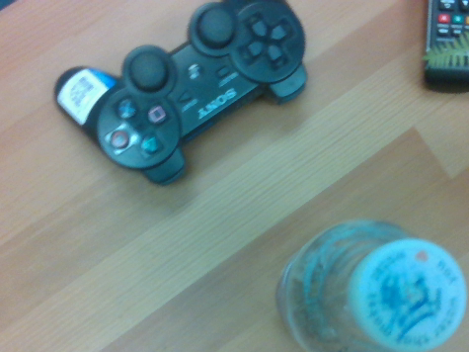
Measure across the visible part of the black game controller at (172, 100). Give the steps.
True size ~ 13.8 cm
Endpoints: (94, 138), (303, 37)
Size in the image = sqrt((303 - 94)**2 + (138 - 37)**2) = 232 px
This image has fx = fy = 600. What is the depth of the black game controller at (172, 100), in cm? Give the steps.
Depth = focal length * true size / size in the image = 600 * 13.8 / 232 = 35.7 cm
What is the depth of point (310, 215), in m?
0.39
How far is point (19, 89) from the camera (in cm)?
38.7
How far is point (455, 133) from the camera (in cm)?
40.6
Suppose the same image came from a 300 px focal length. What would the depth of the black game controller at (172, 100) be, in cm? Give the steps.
Depth = focal length * true size / size in the image = 300 * 13.8 / 232 = 17.8 cm
